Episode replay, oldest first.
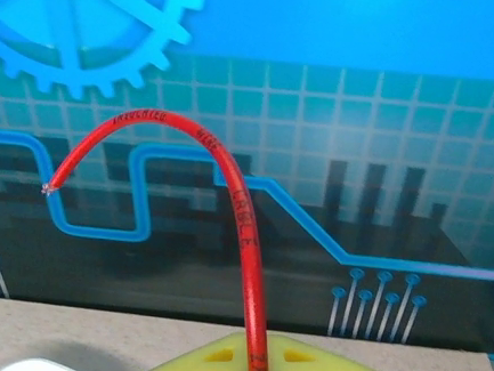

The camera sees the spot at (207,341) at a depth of twenty-five inches.
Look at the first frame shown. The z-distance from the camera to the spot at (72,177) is twenty-two inches.
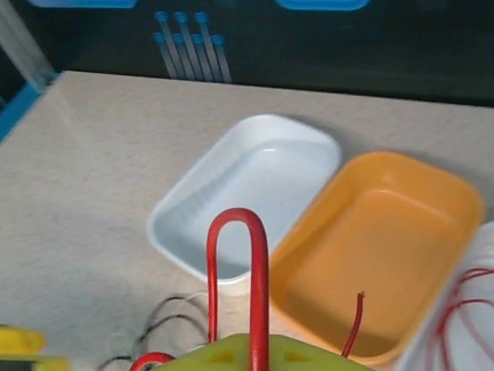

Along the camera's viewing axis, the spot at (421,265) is twenty inches out.
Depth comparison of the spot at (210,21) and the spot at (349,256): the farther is the spot at (210,21).
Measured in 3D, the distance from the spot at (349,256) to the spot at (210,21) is seventeen inches.
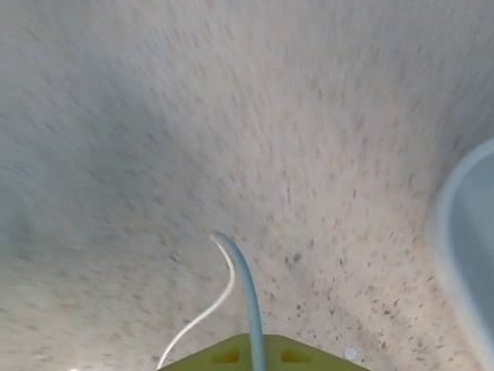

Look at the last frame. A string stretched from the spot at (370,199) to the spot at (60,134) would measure eight inches.
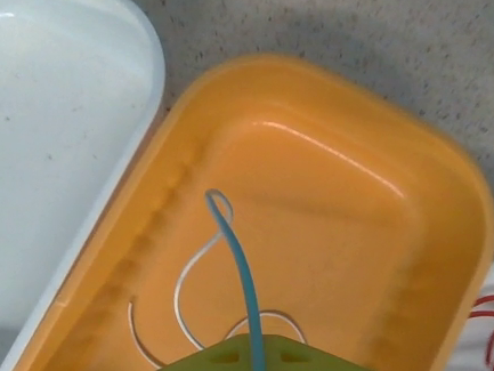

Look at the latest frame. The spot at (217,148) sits ten inches from the camera.
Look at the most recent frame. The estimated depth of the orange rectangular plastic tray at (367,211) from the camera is ten inches.
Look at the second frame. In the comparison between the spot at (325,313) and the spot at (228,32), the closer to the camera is the spot at (325,313).
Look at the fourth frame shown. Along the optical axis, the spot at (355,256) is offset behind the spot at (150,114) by two inches.
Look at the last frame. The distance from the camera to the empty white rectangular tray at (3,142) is eleven inches.
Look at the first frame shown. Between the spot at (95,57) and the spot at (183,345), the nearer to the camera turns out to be the spot at (95,57).
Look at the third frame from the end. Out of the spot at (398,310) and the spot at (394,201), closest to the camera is the spot at (398,310).
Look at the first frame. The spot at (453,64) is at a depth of seventeen inches.
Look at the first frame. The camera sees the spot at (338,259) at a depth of twenty-three inches.
